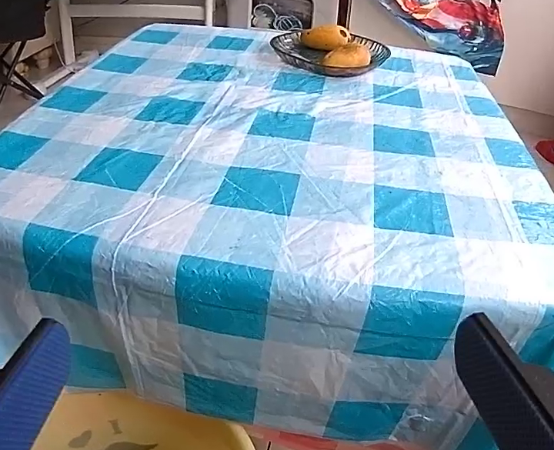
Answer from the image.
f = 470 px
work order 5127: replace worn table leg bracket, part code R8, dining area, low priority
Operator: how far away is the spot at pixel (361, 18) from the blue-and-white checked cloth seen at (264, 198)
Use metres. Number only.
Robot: 1.217
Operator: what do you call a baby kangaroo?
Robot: a joey
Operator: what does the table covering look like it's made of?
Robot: thin, shiny plastic
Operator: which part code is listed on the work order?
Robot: the part code listed is R8.
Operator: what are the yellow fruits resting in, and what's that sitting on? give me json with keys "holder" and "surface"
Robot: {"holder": "dark dish", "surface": "covered table"}
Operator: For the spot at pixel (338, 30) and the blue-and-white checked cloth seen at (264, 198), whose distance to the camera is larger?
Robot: spot at pixel (338, 30)
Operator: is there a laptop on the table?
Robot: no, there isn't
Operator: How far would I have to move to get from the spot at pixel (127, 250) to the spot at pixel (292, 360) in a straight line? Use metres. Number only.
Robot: 0.124
